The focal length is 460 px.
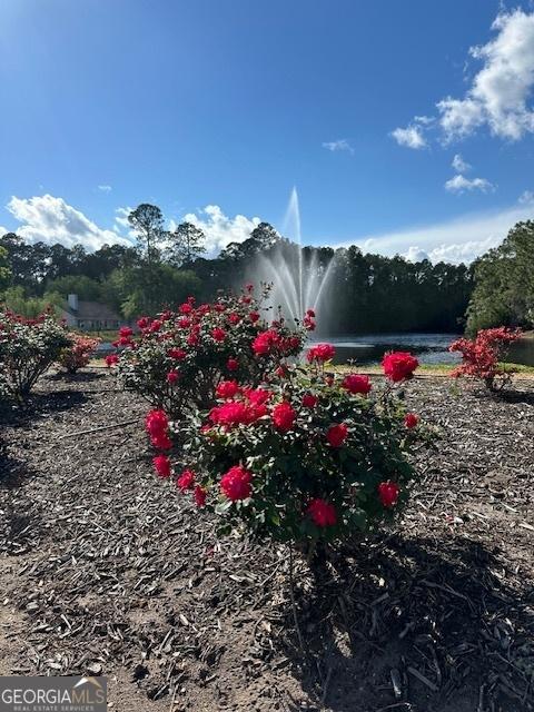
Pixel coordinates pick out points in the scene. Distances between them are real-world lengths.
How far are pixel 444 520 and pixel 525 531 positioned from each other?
1.37 feet

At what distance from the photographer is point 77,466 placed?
4.12m

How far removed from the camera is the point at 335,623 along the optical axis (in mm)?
2018

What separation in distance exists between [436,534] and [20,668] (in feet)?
6.91

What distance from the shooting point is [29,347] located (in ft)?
22.3

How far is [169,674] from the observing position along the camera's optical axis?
193 centimetres

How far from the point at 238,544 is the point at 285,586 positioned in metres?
0.46

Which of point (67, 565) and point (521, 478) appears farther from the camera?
point (521, 478)

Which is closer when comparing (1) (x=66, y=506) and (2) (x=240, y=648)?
(2) (x=240, y=648)

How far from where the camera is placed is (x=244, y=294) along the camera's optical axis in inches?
223

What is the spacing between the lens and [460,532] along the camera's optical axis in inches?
100

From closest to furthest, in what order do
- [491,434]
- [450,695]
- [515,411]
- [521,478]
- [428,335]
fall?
[450,695] → [521,478] → [491,434] → [515,411] → [428,335]

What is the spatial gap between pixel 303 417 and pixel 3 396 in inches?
172

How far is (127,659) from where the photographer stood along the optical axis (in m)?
2.04

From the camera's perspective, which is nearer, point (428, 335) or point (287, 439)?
point (287, 439)

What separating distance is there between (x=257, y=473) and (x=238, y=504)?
134 mm

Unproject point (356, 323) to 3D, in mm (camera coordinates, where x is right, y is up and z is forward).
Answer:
(9786, 3586, 50750)

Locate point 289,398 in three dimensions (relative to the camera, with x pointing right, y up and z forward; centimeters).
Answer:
(10, -18, 199)

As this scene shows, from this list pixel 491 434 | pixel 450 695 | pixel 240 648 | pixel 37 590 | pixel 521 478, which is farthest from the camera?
pixel 491 434

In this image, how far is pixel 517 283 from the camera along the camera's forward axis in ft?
101

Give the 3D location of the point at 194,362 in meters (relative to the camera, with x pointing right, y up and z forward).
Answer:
(-0.69, -0.06, 4.37)

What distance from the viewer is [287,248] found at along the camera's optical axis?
40.5 m

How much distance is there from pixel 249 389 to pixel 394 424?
27.4 inches
